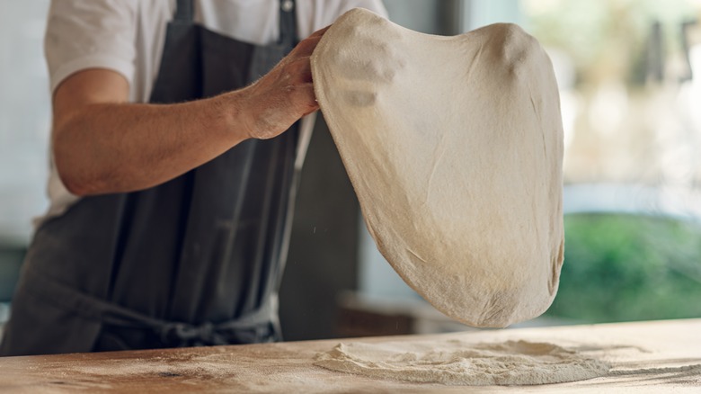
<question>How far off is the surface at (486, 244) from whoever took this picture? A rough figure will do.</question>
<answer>Approx. 1.38 metres.</answer>
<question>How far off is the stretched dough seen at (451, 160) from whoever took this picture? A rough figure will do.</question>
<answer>Approx. 1.39 metres.</answer>
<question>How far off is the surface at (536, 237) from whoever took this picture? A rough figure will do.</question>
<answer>Approx. 1.42 metres.</answer>
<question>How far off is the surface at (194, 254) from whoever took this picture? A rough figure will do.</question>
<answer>Approx. 1.68 metres.</answer>
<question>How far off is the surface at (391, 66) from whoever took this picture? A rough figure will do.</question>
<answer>Approx. 1.36 metres.</answer>
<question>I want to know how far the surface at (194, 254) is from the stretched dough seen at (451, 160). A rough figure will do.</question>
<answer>Approx. 0.46 metres.</answer>
